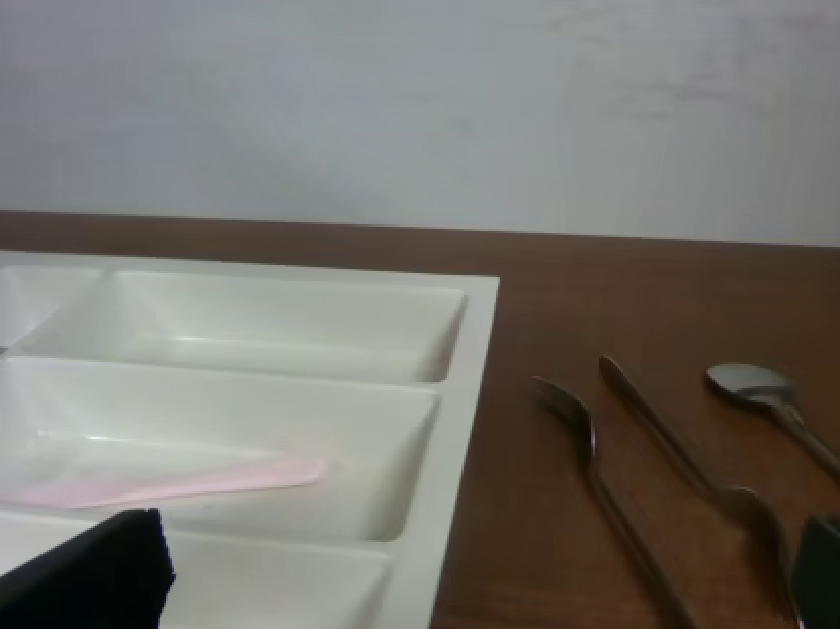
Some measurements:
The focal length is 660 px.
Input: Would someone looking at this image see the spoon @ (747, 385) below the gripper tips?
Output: no
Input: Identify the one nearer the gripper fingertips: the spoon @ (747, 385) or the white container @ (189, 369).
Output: white container
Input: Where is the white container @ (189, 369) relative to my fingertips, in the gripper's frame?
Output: left by 15.1 cm, down by 10.4 cm, forward by 22.6 cm
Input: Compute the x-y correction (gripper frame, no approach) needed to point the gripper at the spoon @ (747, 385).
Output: right by 16.7 cm, down by 14.3 cm
